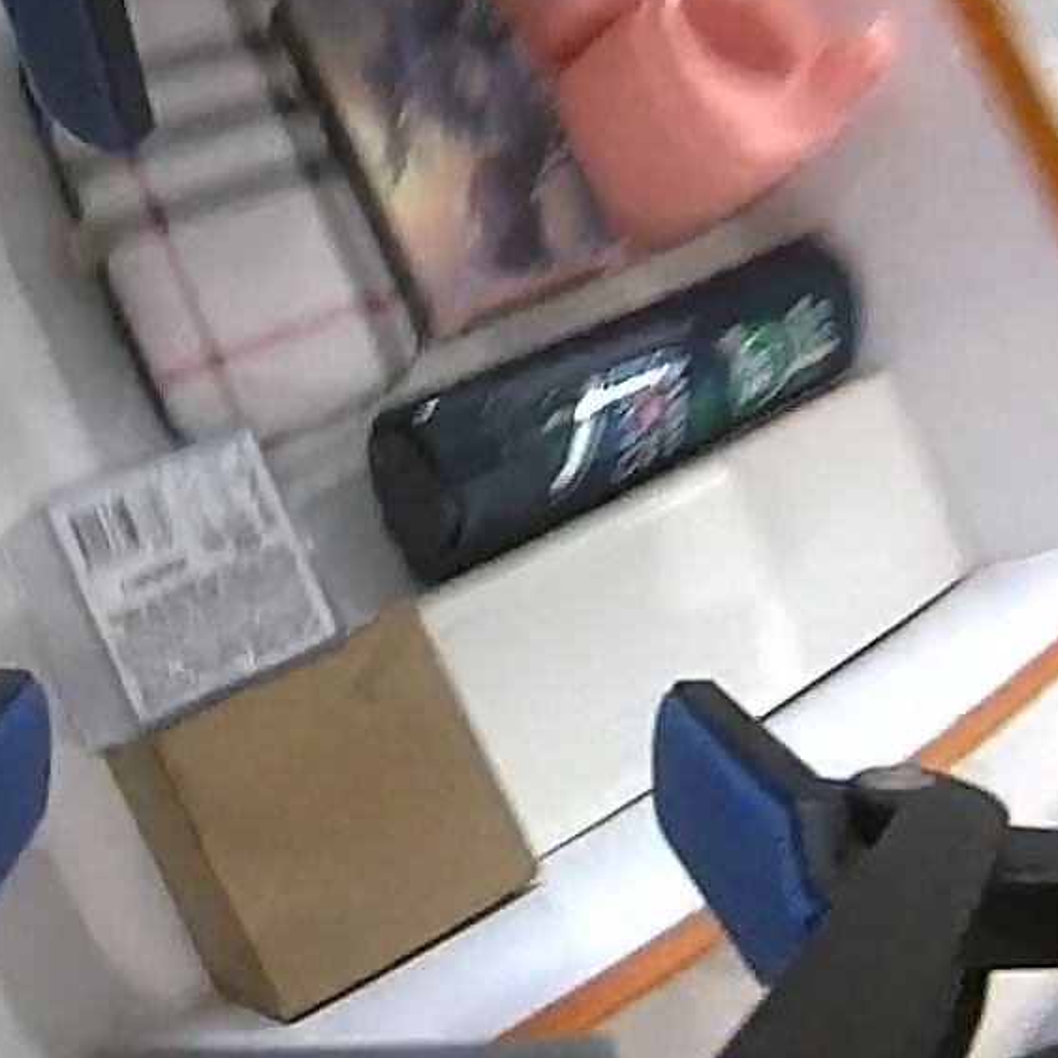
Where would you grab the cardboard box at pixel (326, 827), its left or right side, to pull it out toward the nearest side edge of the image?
left
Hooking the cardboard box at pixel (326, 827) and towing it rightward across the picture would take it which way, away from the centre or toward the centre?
toward the centre
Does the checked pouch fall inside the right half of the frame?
no
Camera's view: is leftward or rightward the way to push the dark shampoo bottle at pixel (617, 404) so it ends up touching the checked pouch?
leftward
